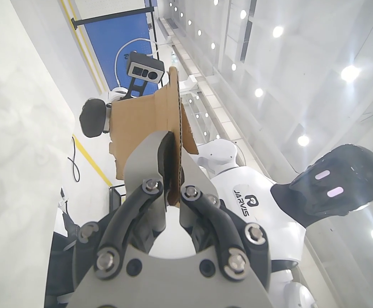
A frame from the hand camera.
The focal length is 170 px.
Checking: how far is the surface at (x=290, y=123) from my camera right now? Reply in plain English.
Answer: The distance from the camera to the surface at (x=290, y=123) is 4.06 m.
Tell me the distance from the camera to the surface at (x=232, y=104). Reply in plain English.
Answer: The surface at (x=232, y=104) lies at roughly 5.50 m from the camera.
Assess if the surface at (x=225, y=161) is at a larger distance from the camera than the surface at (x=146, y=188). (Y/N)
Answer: Y
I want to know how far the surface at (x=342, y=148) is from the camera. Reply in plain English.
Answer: From the lens, the surface at (x=342, y=148) is about 0.46 m away.
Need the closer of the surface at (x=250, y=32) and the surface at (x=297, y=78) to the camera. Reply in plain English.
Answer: Of the surface at (x=250, y=32) and the surface at (x=297, y=78), nearest the camera position is the surface at (x=297, y=78).
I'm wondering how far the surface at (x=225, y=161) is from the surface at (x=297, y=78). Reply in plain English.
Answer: From the surface at (x=297, y=78) to the surface at (x=225, y=161) it is 3.89 m.
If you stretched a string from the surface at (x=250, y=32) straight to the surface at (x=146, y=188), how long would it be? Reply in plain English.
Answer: The straight-line distance between the surface at (x=250, y=32) and the surface at (x=146, y=188) is 5.42 m.
